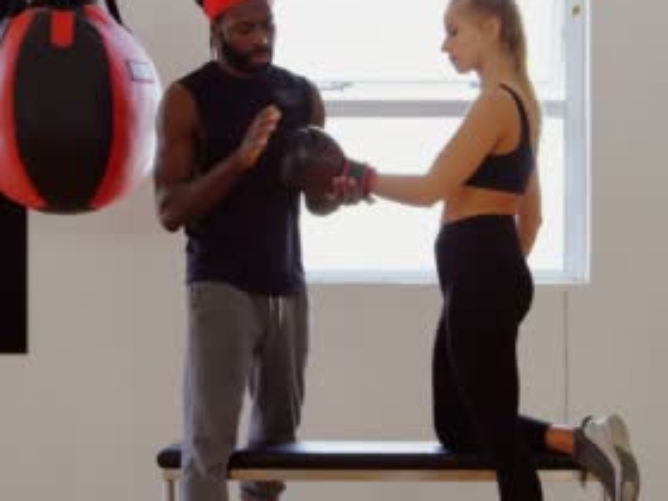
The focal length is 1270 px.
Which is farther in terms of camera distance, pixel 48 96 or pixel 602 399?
pixel 602 399

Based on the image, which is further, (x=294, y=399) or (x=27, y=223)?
(x=27, y=223)

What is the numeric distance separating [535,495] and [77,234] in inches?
65.0

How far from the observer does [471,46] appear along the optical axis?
269 centimetres

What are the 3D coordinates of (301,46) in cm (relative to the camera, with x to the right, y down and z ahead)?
(-10, -62, 387)

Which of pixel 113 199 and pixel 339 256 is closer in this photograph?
pixel 113 199

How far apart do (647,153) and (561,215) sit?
0.33 metres

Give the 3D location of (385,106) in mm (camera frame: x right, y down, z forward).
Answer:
(154, -431, 3802)

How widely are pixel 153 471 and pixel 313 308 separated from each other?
658mm

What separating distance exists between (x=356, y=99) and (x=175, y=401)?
1042 mm

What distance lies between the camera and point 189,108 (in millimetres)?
2811

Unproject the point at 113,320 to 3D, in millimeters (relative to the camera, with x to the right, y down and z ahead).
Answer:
(-638, 204, 3710)

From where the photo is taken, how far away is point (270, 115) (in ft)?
8.71

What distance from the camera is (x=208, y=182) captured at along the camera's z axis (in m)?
2.71

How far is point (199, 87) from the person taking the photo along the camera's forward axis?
2848mm

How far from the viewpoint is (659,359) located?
3666mm

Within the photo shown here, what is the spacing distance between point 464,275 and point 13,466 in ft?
5.57

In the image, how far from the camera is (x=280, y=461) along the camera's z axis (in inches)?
112

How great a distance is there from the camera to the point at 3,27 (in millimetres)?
2720

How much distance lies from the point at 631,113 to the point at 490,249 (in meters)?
1.22

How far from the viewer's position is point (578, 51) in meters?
3.79
